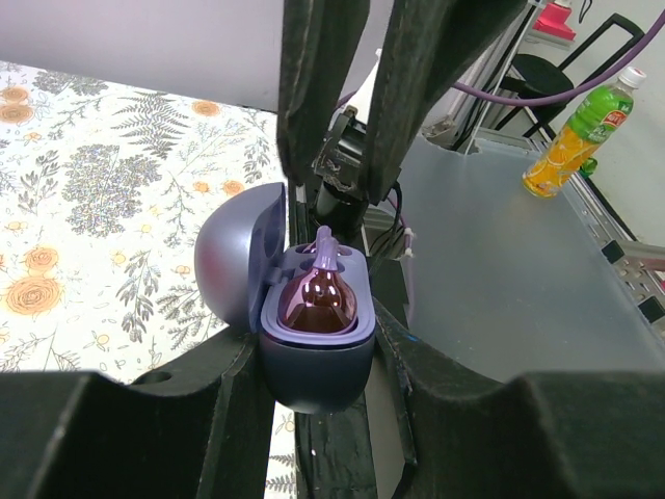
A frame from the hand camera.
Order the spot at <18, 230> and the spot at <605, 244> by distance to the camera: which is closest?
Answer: spot at <18, 230>
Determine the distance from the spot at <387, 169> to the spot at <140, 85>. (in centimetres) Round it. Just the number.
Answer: 68
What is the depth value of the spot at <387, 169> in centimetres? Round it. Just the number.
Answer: 8
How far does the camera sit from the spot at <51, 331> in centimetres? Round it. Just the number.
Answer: 34
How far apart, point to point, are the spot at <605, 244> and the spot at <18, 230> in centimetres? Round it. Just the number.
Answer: 80
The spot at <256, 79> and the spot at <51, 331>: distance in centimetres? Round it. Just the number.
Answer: 48
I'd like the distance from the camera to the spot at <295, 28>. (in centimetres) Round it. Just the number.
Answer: 7
